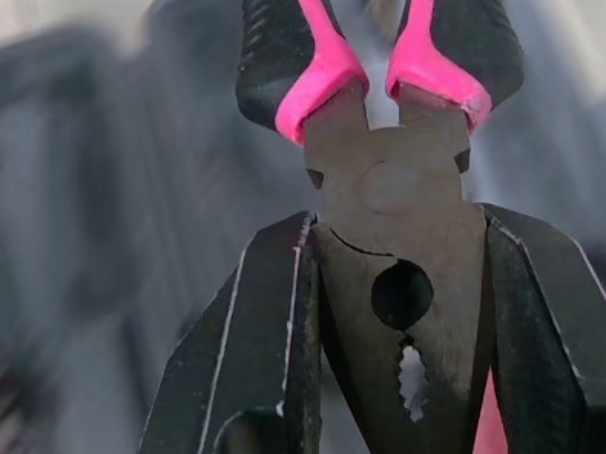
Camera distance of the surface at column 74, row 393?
17.0 centimetres.
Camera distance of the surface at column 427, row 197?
8.3 centimetres.
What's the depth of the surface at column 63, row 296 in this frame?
17.6 centimetres.
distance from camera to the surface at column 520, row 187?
16.8 centimetres.
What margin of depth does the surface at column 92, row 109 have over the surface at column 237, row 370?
12.6 centimetres.
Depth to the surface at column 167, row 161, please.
18.0 centimetres.
